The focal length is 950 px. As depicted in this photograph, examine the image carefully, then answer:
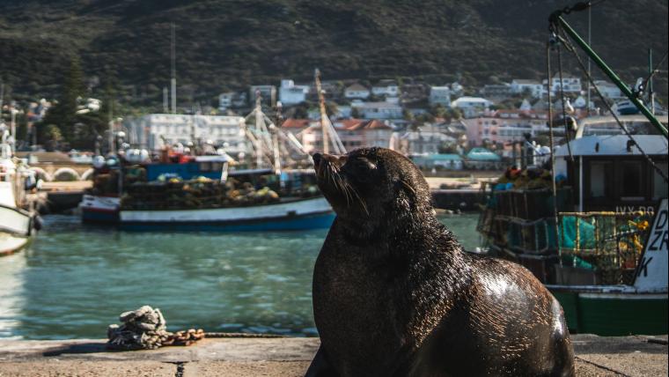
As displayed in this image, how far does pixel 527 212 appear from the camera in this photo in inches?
476

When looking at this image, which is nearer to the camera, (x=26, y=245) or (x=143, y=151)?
(x=26, y=245)

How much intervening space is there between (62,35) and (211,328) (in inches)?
2771

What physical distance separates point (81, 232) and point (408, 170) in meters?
34.8

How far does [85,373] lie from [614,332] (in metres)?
7.13

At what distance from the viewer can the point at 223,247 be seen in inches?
1216

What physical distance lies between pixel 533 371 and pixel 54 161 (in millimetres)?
72127

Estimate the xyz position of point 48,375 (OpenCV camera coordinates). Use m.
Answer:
(-1.51, 0.99, 5.02)

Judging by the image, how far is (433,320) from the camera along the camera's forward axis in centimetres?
324

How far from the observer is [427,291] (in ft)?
10.6

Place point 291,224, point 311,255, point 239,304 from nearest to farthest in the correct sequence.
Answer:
point 239,304 < point 311,255 < point 291,224

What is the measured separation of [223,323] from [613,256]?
242 inches

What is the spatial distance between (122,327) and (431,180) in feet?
211

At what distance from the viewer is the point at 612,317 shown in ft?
34.8

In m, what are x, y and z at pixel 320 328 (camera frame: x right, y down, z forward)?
(-0.05, 0.48, 3.29)

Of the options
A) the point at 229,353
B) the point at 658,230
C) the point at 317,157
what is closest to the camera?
the point at 317,157

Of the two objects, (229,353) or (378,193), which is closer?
(378,193)

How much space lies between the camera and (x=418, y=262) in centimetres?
322

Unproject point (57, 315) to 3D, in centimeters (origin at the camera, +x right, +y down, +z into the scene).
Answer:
(-447, 205, 1532)

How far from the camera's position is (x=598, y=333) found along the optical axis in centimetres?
1074

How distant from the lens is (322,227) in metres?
39.2

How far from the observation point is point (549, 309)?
3.69 m

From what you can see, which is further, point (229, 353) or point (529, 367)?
point (229, 353)
